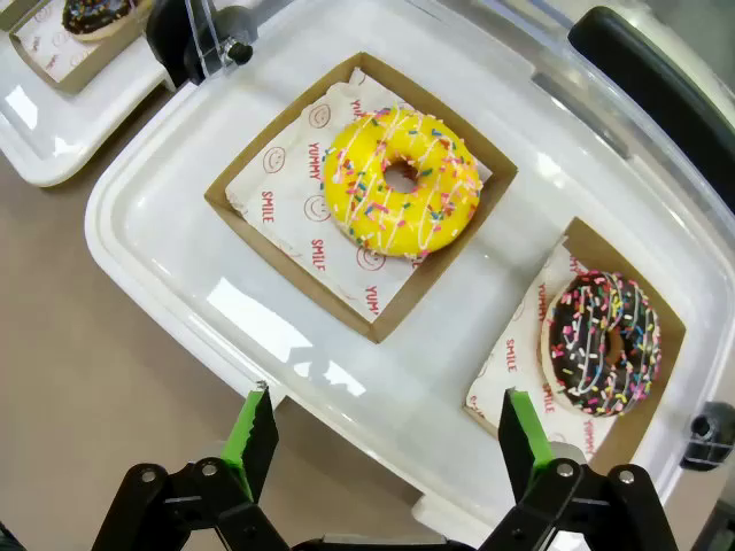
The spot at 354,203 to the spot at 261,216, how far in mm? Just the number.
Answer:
62
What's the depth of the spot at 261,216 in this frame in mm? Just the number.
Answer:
247
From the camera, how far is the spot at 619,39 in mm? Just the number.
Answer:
69
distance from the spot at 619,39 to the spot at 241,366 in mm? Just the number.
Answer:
217
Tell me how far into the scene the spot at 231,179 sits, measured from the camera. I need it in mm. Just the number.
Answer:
230
